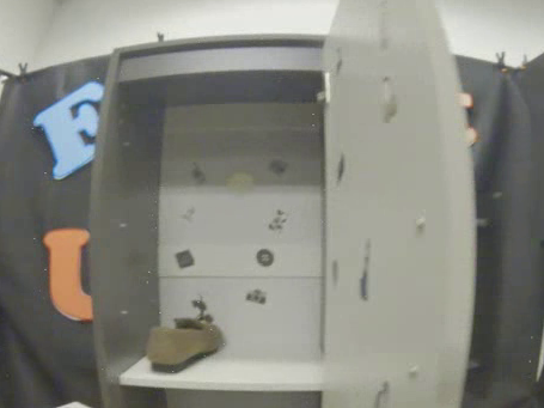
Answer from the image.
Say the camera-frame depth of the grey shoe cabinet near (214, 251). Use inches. ~32.4 inches
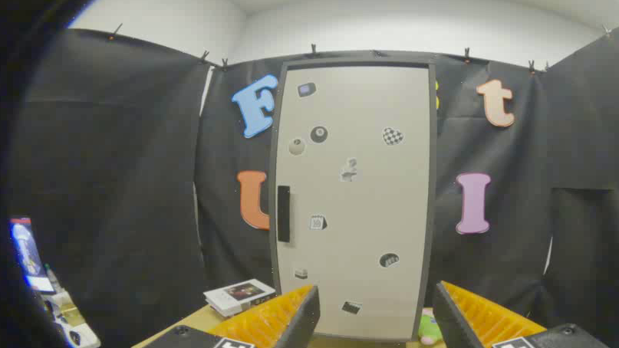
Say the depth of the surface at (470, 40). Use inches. ~39.9 inches
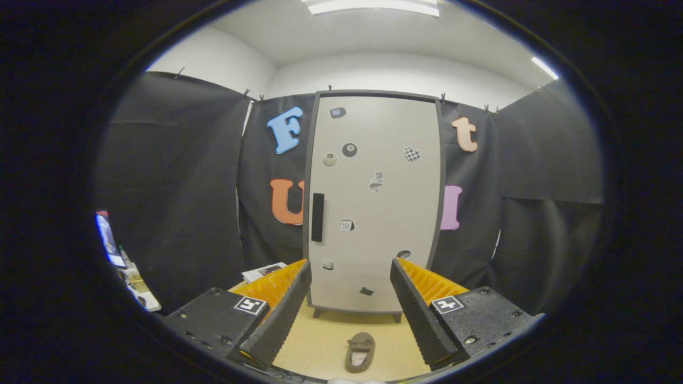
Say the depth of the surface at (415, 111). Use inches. ~16.9 inches
